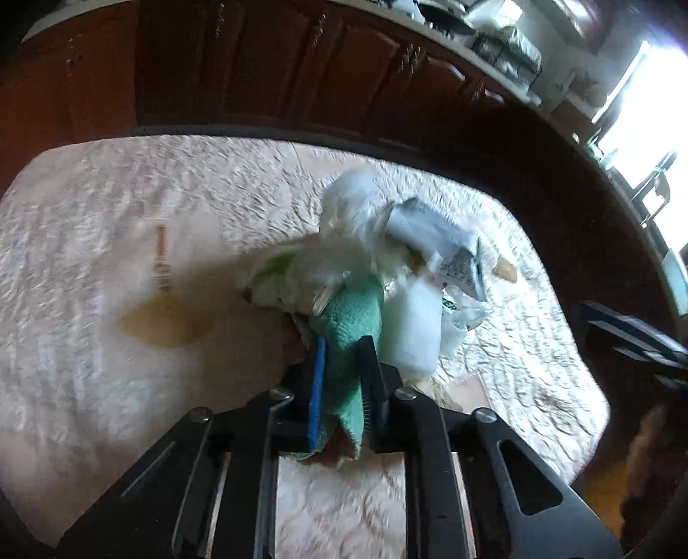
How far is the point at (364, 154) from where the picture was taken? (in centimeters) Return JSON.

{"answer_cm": 132.8}

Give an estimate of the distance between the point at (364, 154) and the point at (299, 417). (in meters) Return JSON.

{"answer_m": 1.462}

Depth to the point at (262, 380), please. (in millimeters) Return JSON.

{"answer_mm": 154}

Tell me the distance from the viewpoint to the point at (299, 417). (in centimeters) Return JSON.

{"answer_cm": 7.2}

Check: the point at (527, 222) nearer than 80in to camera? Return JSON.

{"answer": true}

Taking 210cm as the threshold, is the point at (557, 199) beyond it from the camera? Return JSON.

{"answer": false}

